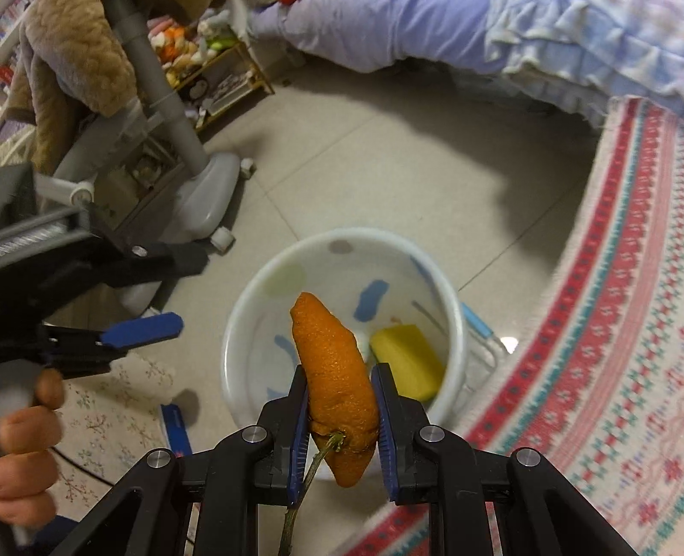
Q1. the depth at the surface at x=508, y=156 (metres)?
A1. 0.629

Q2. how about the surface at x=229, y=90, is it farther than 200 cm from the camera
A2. no

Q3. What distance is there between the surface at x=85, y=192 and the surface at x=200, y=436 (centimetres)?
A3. 59.7

